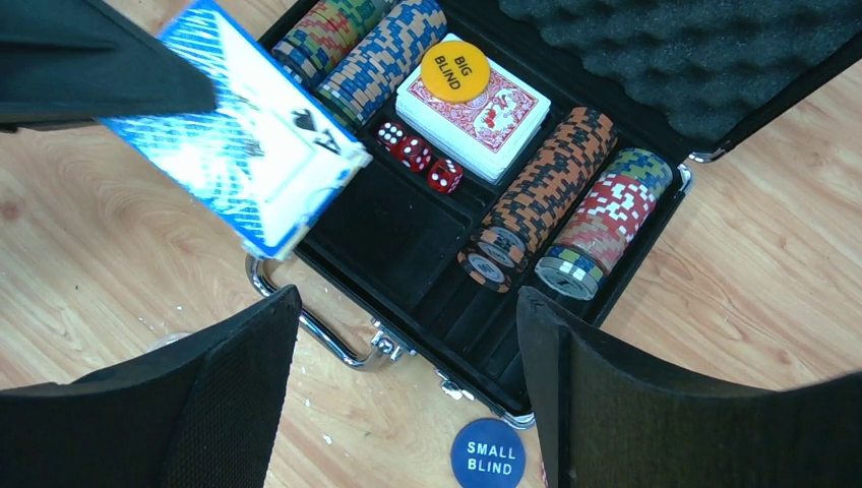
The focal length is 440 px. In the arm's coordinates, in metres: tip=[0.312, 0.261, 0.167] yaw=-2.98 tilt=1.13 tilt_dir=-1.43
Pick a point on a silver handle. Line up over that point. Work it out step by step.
Silver handle: at (387, 350)
Spot straight below the gripper: (409, 324)
Offset right in the picture: about -0.013 m
Offset up in the picture: about -0.015 m
Picture right, in the arm's axes = (cos(yaw), sin(yaw)) = (cos(-2.98), sin(-2.98)) = (-0.987, -0.161)
Picture up, in the arm's axes = (-sin(yaw), cos(yaw)) = (0.161, -0.987)
Move = offset right * picture right + offset up * picture up = -0.013 * (-0.987, -0.161) + (-0.015) * (0.161, -0.987) = (0.010, 0.017) m
Target = tip + move = (0.312, 0.261) + (0.010, 0.017) = (0.322, 0.278) m
Length of the move = sqrt(0.010^2 + 0.017^2) = 0.01972 m
Already lined up (within 0.02 m)? 0.01972 < 0.02, so yes
